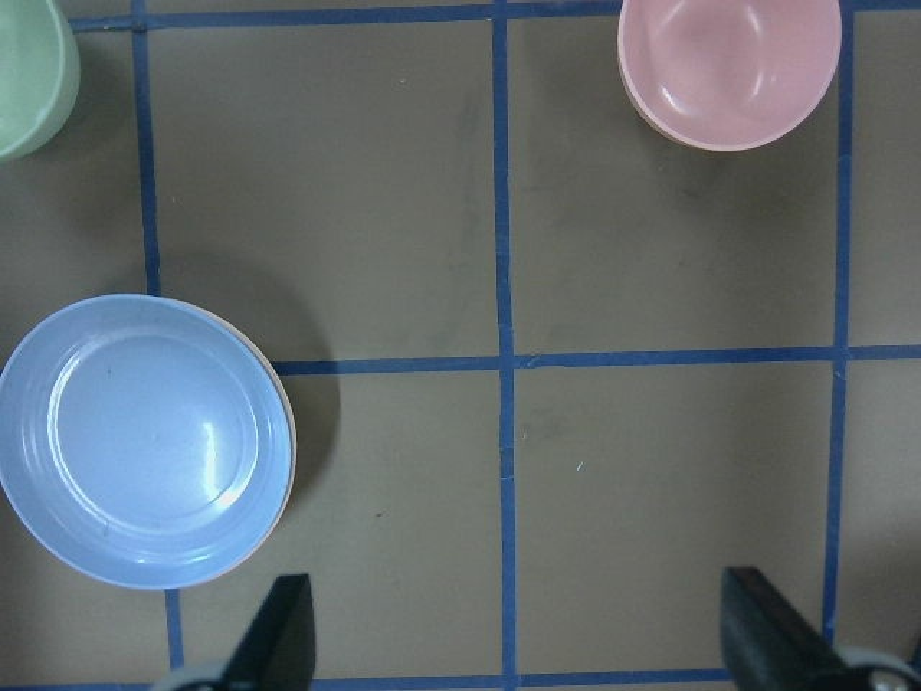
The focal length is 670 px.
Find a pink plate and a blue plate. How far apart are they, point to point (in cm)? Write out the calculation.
Pink plate: at (724, 75), depth ≈ 45.0 cm
Blue plate: at (148, 423), depth ≈ 47.3 cm
Gap across the image ≈ 46.4 cm
Depth gap = 47.3 - 45.0 = 2.3 cm
Straight-line distance = sqrt(gap across the image^2 + depth gap^2) = sqrt(46.4^2 + 2.3^2) = 46.5 cm
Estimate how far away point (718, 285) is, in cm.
47.2
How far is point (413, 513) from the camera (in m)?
0.49
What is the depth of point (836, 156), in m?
0.46
